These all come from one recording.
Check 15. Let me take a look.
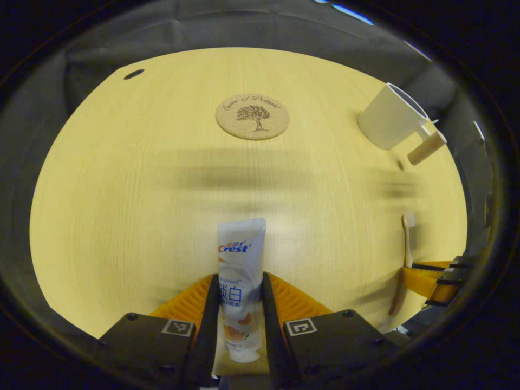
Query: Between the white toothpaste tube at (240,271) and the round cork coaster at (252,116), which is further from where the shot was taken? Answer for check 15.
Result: Between the round cork coaster at (252,116) and the white toothpaste tube at (240,271), the one lying at greater depth is the round cork coaster.
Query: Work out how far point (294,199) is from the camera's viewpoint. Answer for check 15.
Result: From the lens, point (294,199) is about 188 mm away.
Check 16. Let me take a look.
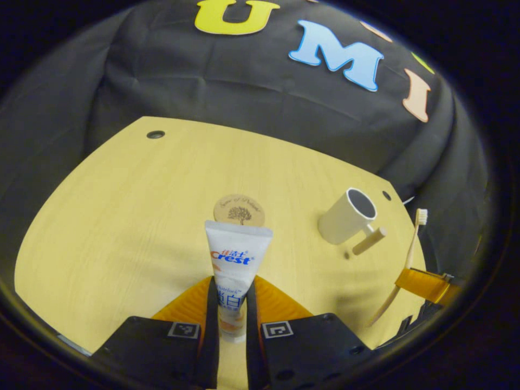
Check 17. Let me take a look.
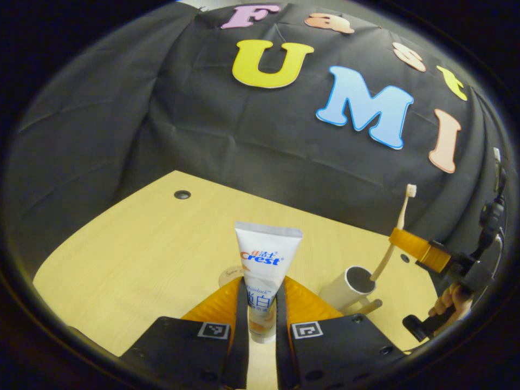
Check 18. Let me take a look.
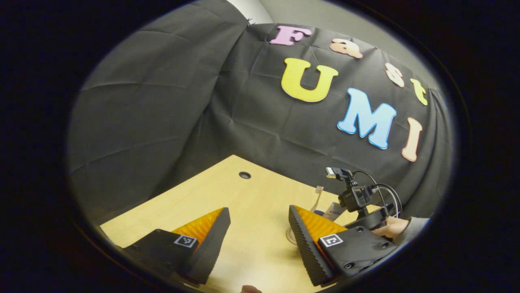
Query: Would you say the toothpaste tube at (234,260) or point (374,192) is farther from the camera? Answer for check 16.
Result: Measured from the camera, the farther of the toothpaste tube at (234,260) and point (374,192) is point (374,192).
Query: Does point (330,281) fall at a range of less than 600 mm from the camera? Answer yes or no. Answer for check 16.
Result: yes
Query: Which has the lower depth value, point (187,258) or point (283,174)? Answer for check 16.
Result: Of point (187,258) and point (283,174), nearest the camera position is point (187,258).
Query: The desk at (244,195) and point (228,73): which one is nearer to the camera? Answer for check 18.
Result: Checking the desk at (244,195) against point (228,73), the one with less depth is the desk at (244,195).
